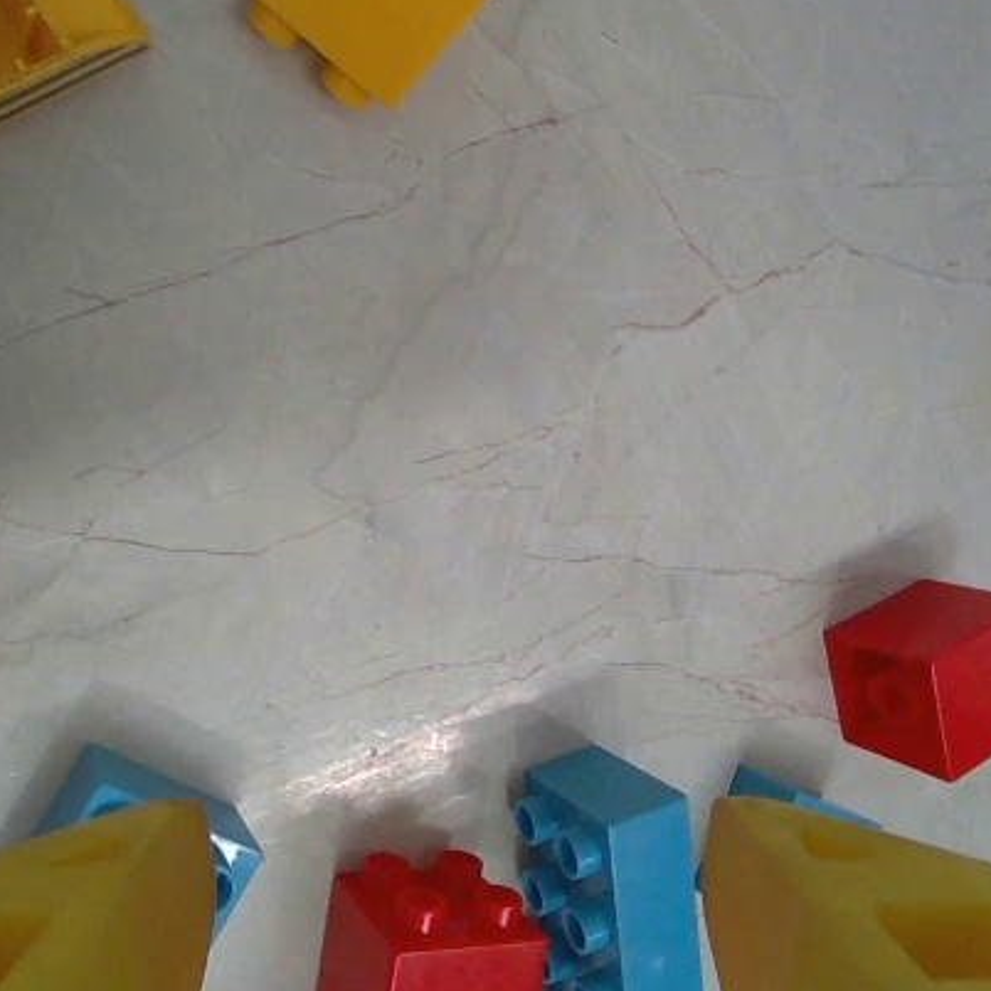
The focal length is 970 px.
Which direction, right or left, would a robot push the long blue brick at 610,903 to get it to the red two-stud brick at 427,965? Left
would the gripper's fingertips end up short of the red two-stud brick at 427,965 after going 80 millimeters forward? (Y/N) N
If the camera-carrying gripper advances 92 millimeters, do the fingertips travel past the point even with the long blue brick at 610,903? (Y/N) Y
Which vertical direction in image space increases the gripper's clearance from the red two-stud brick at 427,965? Up
